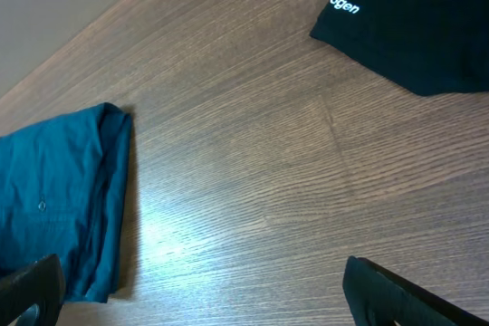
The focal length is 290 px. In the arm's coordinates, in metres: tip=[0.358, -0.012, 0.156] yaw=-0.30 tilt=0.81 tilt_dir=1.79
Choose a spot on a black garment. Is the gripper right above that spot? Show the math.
Black garment: pixel (426, 42)
Spot straight below the gripper: (306, 251)
Gap right in the picture ≈ 0.102 m
Gap up in the picture ≈ 0.152 m
Picture right, in the arm's axes = (cos(yaw), sin(yaw)) = (cos(-0.30), sin(-0.30)) = (0.955, -0.296)
Picture up, in the arm's axes = (-sin(yaw), cos(yaw)) = (0.296, 0.955)
Move = gap right × picture right + gap up × picture up = 0.102 × (0.955, -0.296) + 0.152 × (0.296, 0.955) = (0.142, 0.115) m
Target = tip + move = (0.358, -0.012) + (0.142, 0.115) = (0.500, 0.103) m
Length of the move = √(0.142² + 0.115²) = 0.183 m
Lined up (within 0.02 m)? 0.183 ≥ 0.02, so no
